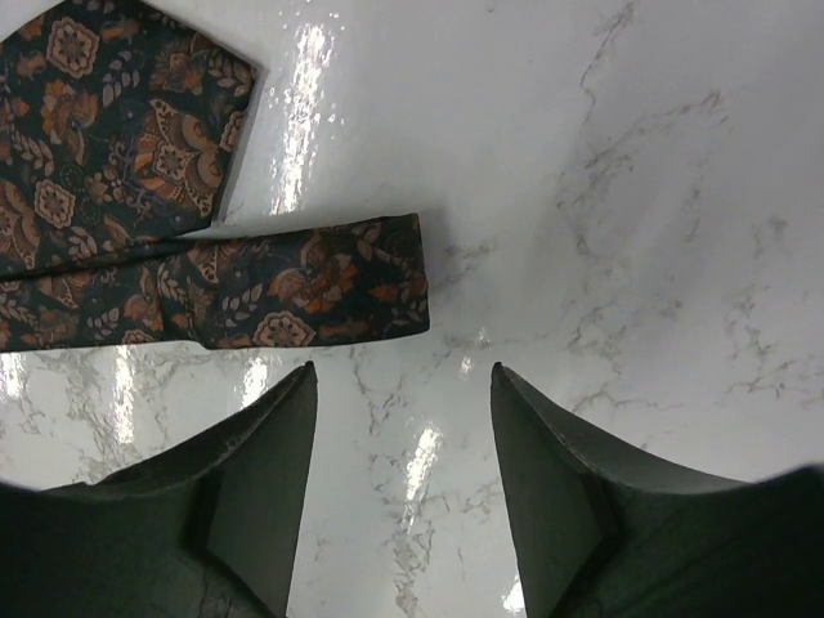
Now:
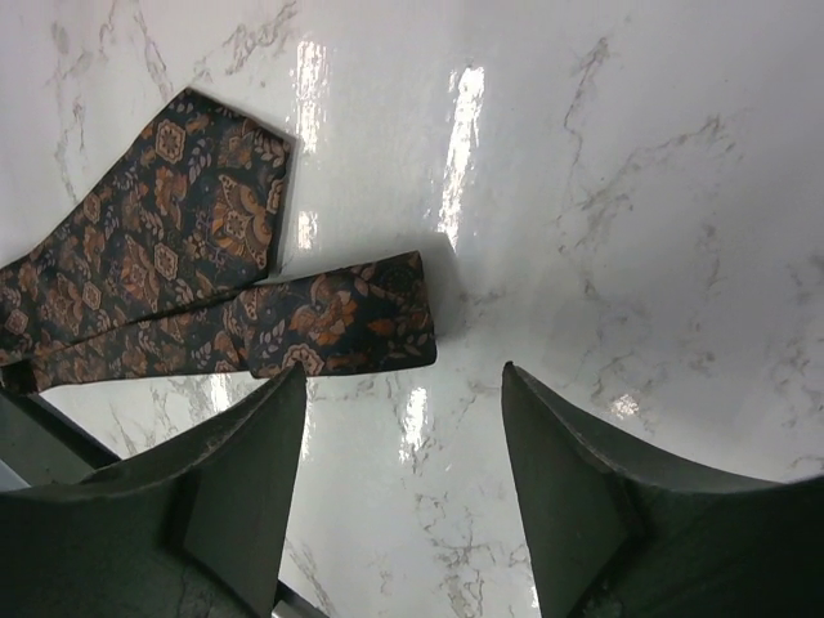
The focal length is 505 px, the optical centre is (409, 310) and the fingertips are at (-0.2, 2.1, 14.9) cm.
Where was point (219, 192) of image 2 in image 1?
[149, 120]
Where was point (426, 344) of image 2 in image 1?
[425, 309]
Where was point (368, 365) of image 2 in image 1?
[371, 334]
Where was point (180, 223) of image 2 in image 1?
[83, 155]
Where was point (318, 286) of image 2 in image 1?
[311, 248]
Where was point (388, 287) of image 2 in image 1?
[393, 251]
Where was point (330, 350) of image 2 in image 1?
[322, 318]
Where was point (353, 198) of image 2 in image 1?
[332, 141]
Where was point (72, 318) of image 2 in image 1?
out of view
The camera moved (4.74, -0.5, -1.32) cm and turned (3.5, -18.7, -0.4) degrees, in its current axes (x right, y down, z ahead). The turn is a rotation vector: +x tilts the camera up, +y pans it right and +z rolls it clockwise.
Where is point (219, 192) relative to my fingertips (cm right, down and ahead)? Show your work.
Same point in image 1: (149, 120)
Lens distortion: small
Corrected for the turn = (149, 120) rotated by (-3.5, 18.7, 0.4) degrees = (337, 170)
Disparity in x = 337 - 219 = 118 px
Pixels from centre = 337 - 409 = -72 px
Depth = (focal length * move right - pixels from centre * move ahead) / disparity = (505 * 4.74 - (-72) * (-1.32)) / 118 = (2393.7 - 95.04) / 118 = 2298.66 / 118 = 19.5 cm
Right of the camera = (x - centre x) * depth / focal length = (219 - 409) * 19.5 / 505 = -7.3 cm
Down from the camera = (y - centre y) * depth / focal length = (192 - 310) * 19.5 / 505 = -4.6 cm
From the fingertips = (right, down, depth) - fingertips = (-7.3, -4.6, 19.5) - (-0.2, 2.1, 14.9) = (-7.1, -6.7, 4.6) cm
Would the fingertips close on that exact spot? no
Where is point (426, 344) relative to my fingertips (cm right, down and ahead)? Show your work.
Same point in image 1: (425, 309)
Lens distortion: small
Corrected for the turn = (425, 309) rotated by (-3.5, 18.7, 0.4) degrees = (598, 342)
Disparity in x = 598 - 426 = 172 px
Pixels from centre = 598 - 409 = 189 px
Depth = (focal length * move right - pixels from centre * move ahead) / disparity = (505 * 4.74 - 189 * (-1.32)) / 172 = (2393.7 - (-249.48)) / 172 = 2643.18 / 172 = 15.4 cm
Right of the camera = (x - centre x) * depth / focal length = (426 - 409) * 15.4 / 505 = 0.5 cm
Down from the camera = (y - centre y) * depth / focal length = (344 - 310) * 15.4 / 505 = 1.0 cm
From the fingertips = (right, down, depth) - fingertips = (0.5, 1.0, 15.4) - (-0.2, 2.1, 14.9) = (0.7, -1.1, 0.5) cm
Would the fingertips close on that exact spot? maybe
